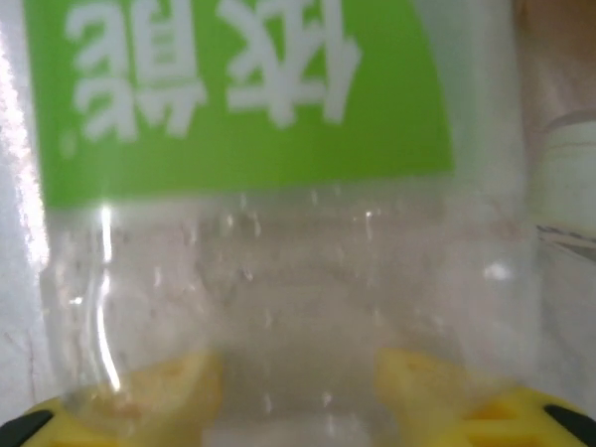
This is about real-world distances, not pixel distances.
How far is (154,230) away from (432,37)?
0.08 m

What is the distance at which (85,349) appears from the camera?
9.0 cm

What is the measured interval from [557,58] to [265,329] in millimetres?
95

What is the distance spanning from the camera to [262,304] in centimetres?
9.1

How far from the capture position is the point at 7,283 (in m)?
0.09

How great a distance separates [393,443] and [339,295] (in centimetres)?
3.2

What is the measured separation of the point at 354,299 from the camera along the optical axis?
9.3 cm

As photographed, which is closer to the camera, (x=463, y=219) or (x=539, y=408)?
(x=539, y=408)

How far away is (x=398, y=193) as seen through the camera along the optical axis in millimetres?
92

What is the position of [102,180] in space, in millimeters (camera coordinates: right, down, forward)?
(-44, -10, 87)

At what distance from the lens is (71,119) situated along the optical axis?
85mm

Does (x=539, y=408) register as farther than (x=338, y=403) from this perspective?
No

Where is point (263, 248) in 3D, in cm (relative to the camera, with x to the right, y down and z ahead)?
(-0.8, 0.6, 9.0)

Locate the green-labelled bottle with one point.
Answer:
(244, 91)

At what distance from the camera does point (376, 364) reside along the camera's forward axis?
8.7 centimetres

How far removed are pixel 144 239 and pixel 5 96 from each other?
4.6 centimetres

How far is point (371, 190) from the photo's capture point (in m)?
0.09

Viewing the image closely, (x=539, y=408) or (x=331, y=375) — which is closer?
(x=539, y=408)
